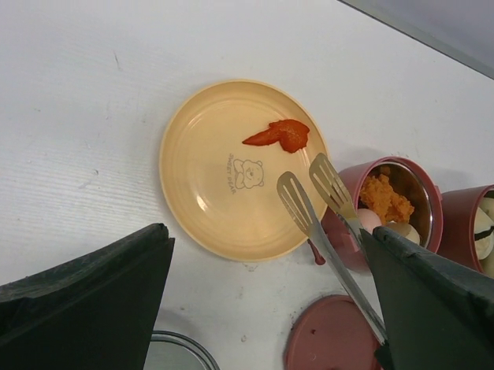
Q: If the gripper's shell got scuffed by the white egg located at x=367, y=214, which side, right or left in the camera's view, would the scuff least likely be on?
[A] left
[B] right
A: A
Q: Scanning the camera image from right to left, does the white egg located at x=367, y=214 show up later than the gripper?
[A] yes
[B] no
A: B
